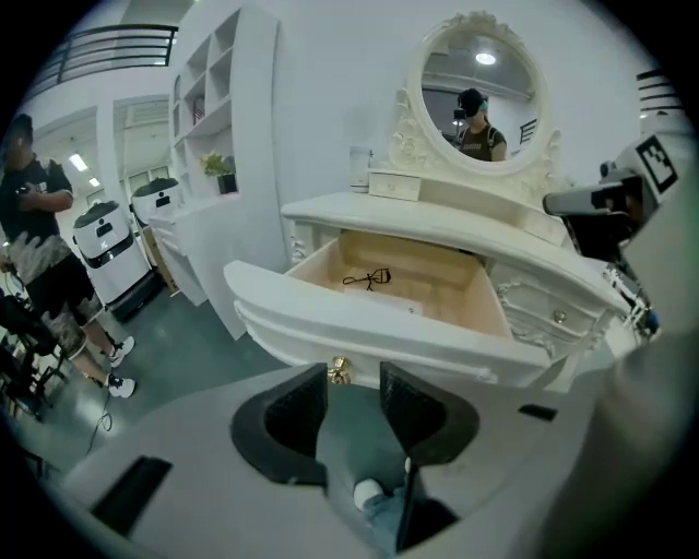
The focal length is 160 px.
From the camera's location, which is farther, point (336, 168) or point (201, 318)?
point (201, 318)

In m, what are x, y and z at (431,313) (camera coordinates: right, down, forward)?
(0.157, 0.065, 0.298)

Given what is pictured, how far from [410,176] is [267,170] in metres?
0.772

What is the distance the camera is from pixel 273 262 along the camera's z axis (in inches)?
40.79

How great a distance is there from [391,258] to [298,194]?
73.2cm

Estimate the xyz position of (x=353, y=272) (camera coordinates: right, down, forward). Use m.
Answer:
(0.005, -0.020, 0.394)

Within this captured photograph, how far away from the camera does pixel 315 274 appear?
12.13 inches

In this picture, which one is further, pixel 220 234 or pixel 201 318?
pixel 201 318

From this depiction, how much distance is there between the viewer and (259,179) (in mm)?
739

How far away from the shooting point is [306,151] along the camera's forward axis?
683 millimetres

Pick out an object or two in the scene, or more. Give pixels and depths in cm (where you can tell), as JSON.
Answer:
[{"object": "drawer", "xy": [360, 319]}, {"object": "brass knob", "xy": [340, 373]}, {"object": "black curler", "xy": [365, 280], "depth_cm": 36.7}]

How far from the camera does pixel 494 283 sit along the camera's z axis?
27.9 cm

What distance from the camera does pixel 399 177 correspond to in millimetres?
474

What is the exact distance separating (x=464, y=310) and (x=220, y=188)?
1.366 metres

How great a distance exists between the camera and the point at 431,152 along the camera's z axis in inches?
18.55

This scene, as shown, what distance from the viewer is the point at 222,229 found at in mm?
650

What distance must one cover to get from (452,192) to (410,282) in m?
0.414

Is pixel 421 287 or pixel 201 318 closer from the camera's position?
pixel 421 287
